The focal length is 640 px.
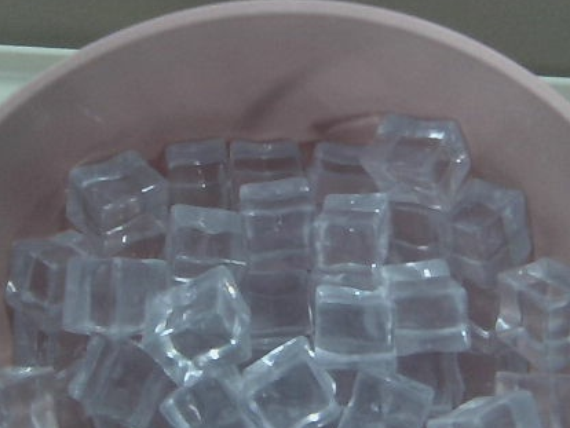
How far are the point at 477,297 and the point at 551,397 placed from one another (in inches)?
1.30

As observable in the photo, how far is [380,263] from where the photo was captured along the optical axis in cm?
19.3

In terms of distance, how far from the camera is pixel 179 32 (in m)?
0.14

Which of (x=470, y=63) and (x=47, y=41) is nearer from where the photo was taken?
(x=470, y=63)

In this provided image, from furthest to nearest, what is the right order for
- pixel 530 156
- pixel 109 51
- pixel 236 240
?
pixel 236 240 → pixel 530 156 → pixel 109 51

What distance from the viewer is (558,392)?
18.1 centimetres

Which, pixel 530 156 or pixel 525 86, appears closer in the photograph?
pixel 525 86

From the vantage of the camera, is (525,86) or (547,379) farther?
(547,379)

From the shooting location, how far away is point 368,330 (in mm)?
184

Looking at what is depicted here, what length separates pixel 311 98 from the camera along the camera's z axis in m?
0.19

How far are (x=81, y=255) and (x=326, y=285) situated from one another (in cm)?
7.2

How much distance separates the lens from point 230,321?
0.584 feet

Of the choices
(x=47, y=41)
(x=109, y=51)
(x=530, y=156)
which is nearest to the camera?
(x=109, y=51)

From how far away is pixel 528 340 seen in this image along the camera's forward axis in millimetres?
186

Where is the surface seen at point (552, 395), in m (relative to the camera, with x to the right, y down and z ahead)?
(0.075, 0.051, 0.181)

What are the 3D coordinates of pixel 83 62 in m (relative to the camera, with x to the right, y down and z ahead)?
(-0.046, -0.034, 0.144)

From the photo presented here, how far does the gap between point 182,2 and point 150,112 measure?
3.24 inches

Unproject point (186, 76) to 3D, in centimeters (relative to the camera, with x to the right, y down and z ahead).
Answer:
(-2.6, -3.6, 16.8)

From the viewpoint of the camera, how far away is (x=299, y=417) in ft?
0.59

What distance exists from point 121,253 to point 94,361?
31 millimetres

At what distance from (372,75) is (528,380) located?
9.8 cm

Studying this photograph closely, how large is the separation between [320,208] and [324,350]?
4.3 cm

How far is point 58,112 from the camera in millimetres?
157
